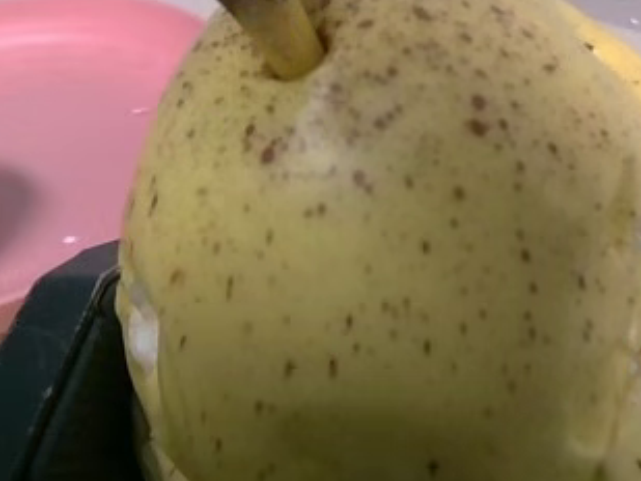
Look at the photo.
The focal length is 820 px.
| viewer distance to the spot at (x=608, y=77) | 6 cm. |
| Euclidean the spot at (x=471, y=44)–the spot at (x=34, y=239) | 22 cm. |
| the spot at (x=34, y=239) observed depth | 26 cm. |
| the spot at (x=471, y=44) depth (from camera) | 6 cm. |
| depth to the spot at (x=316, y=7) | 6 cm. |
